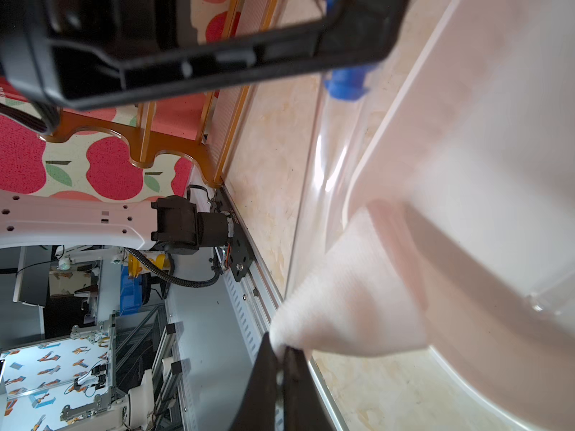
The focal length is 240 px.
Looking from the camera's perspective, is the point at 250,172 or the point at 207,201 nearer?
the point at 250,172

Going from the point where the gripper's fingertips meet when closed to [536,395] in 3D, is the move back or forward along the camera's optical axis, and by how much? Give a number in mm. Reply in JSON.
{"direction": "forward", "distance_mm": 28}

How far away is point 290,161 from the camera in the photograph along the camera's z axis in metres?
0.347

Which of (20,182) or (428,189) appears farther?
(20,182)

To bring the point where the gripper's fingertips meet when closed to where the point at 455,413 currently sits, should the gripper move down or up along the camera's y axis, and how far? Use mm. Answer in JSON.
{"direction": "down", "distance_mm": 88}

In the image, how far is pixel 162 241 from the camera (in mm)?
369

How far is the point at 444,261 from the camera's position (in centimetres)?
19.2

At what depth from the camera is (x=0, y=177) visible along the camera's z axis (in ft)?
1.663

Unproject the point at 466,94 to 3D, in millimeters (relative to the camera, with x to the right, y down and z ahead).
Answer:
(133, -85, 184)

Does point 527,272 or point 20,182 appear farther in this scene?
point 20,182

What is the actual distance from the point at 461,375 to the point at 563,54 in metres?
0.182

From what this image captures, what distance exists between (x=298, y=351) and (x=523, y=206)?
17.2cm

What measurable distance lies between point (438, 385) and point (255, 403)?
0.653 feet

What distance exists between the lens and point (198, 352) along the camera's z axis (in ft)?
1.948

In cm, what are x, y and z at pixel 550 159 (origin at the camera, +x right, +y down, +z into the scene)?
(15.7, -3.2, 15.1)

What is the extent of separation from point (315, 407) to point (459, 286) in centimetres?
17.0

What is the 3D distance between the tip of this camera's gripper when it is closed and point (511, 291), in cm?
16.1

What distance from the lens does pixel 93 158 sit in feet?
1.878

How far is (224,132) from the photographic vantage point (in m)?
0.518

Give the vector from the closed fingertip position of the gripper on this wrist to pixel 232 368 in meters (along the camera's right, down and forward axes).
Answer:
(-0.101, 0.219, 0.360)

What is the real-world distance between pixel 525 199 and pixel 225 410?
0.547 m

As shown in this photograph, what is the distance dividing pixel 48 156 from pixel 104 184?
0.402 ft

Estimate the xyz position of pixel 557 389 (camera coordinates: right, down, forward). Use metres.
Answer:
(0.136, 0.082, 0.131)

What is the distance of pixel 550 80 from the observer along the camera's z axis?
0.496 feet

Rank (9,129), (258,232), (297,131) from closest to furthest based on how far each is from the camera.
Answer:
(297,131)
(258,232)
(9,129)

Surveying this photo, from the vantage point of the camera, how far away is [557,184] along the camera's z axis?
0.488ft

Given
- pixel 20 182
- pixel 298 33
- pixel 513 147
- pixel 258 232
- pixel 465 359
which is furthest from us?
pixel 20 182
